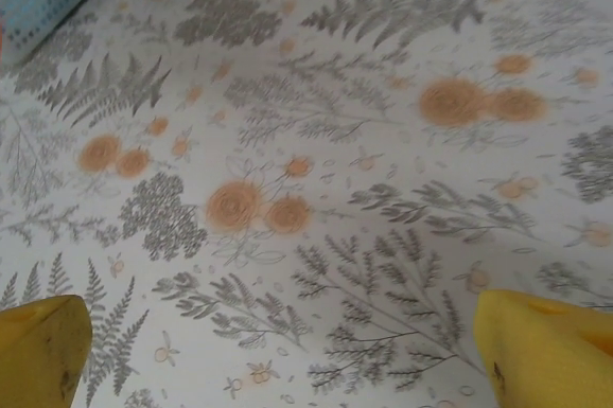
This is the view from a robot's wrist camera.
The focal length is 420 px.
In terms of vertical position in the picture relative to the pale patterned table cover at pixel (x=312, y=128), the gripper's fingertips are further down.
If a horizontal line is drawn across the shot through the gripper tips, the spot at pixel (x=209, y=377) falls below it.
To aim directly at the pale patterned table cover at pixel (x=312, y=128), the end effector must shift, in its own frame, down.
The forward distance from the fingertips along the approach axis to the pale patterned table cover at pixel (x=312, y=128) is 22 cm.
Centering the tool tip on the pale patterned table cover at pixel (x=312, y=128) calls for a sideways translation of 3 cm right.
